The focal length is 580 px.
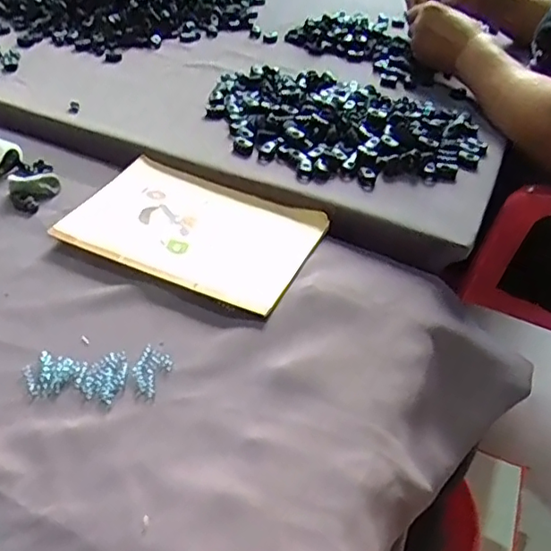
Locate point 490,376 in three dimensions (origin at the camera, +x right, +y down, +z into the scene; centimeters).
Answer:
(17.5, 8.2, 47.1)

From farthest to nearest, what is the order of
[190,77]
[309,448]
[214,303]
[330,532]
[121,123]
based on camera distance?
[190,77]
[121,123]
[214,303]
[309,448]
[330,532]

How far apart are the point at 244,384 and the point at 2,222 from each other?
0.286 meters

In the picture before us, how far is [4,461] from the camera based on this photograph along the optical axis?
13.86 inches

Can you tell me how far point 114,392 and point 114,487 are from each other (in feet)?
0.233

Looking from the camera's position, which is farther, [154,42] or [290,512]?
[154,42]

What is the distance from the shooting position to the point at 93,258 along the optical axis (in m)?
0.490

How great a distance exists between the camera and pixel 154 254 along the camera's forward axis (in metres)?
0.494

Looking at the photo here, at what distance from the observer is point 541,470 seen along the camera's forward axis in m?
0.979

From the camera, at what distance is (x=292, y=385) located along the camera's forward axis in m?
0.407

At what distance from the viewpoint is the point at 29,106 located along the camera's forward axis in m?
0.659

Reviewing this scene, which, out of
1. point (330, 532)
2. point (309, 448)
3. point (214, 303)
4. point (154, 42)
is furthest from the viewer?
point (154, 42)

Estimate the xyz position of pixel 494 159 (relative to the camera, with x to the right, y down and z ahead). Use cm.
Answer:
(23.7, -12.5, 62.8)

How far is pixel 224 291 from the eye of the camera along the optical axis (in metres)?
0.465

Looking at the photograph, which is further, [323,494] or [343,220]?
[343,220]

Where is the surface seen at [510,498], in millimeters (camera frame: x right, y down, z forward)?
(332, 316, 820)

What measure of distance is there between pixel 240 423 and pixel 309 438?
0.150 ft

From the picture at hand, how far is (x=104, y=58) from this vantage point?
2.524 ft

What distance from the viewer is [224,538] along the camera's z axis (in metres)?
0.320

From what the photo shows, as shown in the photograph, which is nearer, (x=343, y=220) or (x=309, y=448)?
(x=309, y=448)

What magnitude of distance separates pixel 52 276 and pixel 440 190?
36.7 cm

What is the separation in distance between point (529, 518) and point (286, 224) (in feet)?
2.359

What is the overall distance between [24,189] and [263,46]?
45.5cm
